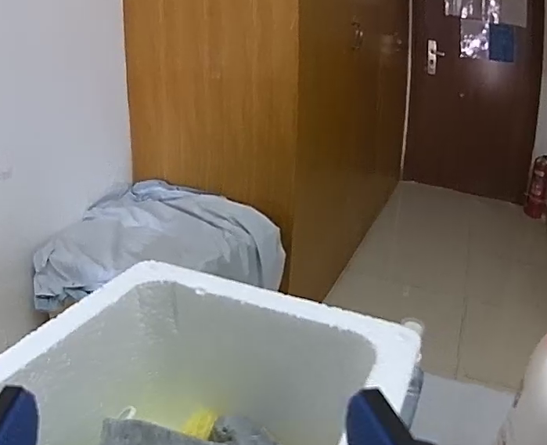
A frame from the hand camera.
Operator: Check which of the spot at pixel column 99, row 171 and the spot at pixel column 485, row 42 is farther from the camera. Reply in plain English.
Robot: the spot at pixel column 485, row 42
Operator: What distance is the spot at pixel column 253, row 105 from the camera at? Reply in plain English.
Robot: I'd say 137 centimetres.
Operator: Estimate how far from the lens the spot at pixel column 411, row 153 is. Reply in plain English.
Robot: That's 371 centimetres.
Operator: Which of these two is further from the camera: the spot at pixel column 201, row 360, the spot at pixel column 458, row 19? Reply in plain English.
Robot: The spot at pixel column 458, row 19, I'd say.
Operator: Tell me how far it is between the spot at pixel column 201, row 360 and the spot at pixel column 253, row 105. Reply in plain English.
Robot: I get 116 centimetres.
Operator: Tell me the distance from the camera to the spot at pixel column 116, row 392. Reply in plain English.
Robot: The depth is 27 centimetres.
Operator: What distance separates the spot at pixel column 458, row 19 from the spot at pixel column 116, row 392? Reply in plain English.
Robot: Looks like 370 centimetres.
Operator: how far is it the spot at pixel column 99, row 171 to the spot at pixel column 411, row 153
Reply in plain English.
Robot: Somewhere around 282 centimetres.
